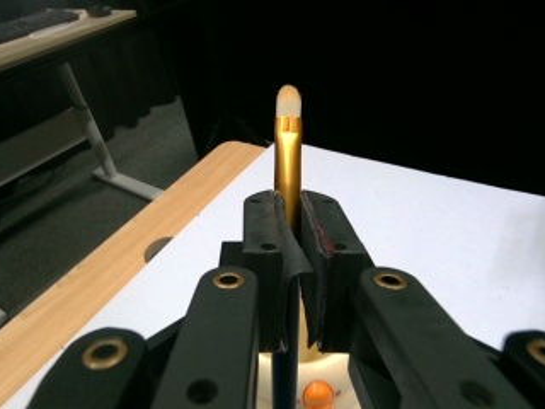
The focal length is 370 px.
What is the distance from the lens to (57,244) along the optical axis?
143.5 centimetres

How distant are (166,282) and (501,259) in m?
0.332

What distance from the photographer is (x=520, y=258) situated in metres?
0.366

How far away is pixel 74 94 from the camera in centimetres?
146.1

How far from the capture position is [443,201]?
1.433 ft

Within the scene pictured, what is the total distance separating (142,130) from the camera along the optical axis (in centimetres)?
214.1

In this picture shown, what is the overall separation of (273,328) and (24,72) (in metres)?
1.056

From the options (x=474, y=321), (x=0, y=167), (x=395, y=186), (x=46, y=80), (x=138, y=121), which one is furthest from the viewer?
(x=138, y=121)

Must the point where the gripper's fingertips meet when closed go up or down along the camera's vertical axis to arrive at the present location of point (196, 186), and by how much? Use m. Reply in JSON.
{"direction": "up", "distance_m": 0.034}

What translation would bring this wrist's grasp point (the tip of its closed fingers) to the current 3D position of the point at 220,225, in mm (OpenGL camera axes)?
(-66, -18, -323)

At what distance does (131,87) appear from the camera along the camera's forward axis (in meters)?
2.105

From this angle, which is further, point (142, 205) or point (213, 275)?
point (142, 205)

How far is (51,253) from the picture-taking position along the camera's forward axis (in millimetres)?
1398

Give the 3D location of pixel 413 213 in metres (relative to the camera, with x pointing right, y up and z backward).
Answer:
(0.158, -0.011, -0.426)

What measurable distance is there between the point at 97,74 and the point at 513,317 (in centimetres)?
210.5

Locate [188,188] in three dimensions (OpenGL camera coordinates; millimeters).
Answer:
(-124, 24, -536)

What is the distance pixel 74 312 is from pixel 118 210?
1275mm

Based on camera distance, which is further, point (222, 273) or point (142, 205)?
point (142, 205)

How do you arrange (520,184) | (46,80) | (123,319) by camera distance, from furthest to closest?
1. (46,80)
2. (520,184)
3. (123,319)

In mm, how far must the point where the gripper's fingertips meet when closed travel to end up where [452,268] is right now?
305

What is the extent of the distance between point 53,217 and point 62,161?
46.5 centimetres

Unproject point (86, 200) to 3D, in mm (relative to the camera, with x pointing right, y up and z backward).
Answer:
(-857, 20, -1646)

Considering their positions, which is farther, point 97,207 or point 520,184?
point 97,207

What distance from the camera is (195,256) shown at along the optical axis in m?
0.402

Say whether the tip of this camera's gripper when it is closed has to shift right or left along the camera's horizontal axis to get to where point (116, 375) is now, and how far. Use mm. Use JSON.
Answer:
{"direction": "left", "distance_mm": 26}

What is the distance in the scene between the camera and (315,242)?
0.087 m

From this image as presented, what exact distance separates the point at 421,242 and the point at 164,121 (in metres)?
2.063
